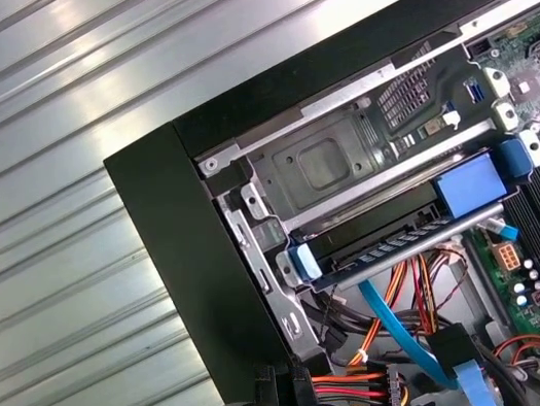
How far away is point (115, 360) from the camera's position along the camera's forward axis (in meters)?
0.347

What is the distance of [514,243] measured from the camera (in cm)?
32.2

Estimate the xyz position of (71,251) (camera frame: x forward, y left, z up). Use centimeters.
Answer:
(35.2, 17.7, -4.3)

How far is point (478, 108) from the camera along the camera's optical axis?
7.97 inches

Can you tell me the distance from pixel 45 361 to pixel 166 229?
26.7 centimetres

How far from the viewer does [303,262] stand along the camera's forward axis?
0.595 ft

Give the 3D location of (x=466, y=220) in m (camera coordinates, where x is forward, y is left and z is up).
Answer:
(0.196, -0.094, -0.008)

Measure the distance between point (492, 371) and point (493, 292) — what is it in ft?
0.270

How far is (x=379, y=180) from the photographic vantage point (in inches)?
7.55

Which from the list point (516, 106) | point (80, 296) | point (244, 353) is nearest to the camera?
point (244, 353)

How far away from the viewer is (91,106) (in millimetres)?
357

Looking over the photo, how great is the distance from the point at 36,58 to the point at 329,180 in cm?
28.0

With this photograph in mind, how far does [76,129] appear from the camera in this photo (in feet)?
1.171

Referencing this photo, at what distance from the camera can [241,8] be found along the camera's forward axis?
0.356 metres

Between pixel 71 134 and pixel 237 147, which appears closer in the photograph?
pixel 237 147

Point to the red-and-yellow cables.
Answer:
(354,391)

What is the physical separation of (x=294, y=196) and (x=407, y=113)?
10.9cm

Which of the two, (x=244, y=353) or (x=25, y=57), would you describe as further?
(x=25, y=57)
